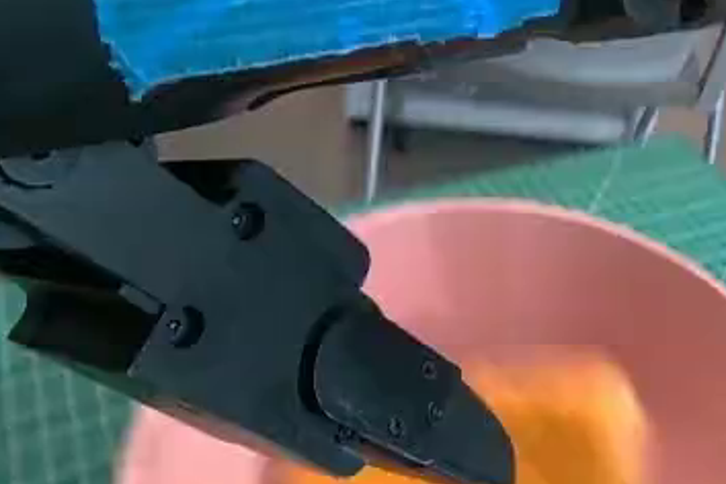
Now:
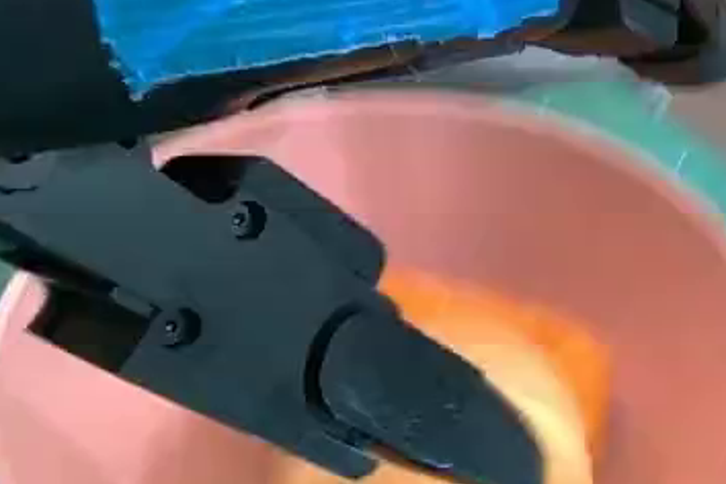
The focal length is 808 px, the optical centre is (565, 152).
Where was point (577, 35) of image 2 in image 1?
on the gripper
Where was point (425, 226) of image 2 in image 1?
[504, 315]
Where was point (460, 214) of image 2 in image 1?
[538, 306]
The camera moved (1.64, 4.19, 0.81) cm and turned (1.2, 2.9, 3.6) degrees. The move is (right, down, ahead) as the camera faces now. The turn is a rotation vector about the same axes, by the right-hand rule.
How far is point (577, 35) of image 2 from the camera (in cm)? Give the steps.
Same point in image 1: it moves with the camera, so can't triangulate
Depth by eye ~ 9.3 cm
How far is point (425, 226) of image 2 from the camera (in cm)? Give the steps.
Same point in image 1: (504, 315)
Lens distortion: small
With the camera's turn undone = (504, 315) rotated by (-1.2, -2.9, -3.6) degrees = (473, 338)
Parallax in y = 338 - 226 = 112 px
Pixels from centre = 338 - 152 = 186 px
Depth = (focal length * move down - pixels from centre * move ahead) / parallax = (808 * 4.19 - 186 * 0.81) / 112 = (3385.52 - 150.66) / 112 = 3234.86 / 112 = 28.9 cm
